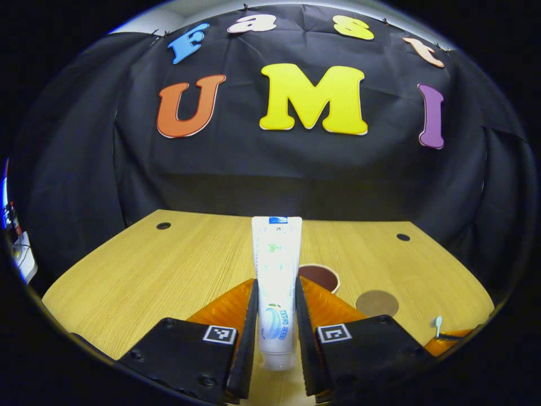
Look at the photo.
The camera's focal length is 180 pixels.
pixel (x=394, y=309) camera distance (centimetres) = 23
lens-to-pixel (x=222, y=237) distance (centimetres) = 51
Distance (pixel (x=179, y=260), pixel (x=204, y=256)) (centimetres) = 7
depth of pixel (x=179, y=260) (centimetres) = 38
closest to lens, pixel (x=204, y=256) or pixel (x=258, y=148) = pixel (x=204, y=256)
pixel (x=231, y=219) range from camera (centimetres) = 63
